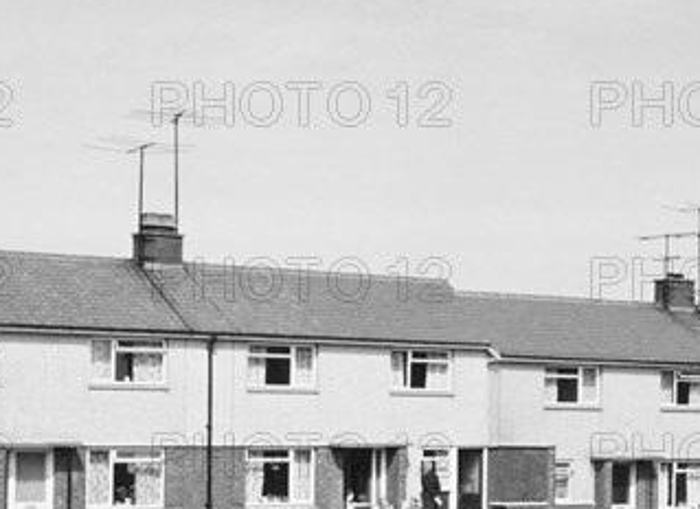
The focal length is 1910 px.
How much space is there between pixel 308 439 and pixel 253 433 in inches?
64.3

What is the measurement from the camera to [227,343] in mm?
49326

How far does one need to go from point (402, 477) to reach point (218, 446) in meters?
5.60

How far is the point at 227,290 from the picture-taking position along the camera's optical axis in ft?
168

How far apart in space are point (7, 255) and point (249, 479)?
8.44m

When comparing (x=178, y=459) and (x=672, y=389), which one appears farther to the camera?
(x=672, y=389)

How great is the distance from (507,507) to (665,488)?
25.9 ft

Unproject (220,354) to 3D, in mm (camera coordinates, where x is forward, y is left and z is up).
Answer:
(49303, 3334, -2570)

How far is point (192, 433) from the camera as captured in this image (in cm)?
4849

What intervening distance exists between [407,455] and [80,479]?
31.6ft

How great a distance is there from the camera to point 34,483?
152 feet

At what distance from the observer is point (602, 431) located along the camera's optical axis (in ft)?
185

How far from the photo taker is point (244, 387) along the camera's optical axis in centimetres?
4960

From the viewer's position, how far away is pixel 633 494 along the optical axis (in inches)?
2257

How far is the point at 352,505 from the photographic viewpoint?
5073 cm

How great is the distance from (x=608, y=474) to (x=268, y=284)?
12.0 meters

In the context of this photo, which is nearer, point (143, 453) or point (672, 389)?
point (143, 453)

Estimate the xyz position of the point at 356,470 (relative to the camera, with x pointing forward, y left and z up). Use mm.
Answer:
(51641, -179, -5823)

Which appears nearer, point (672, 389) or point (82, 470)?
point (82, 470)

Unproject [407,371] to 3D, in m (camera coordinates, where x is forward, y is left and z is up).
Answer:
(52.59, -1.57, -3.23)

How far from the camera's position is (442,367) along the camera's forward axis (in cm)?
5318
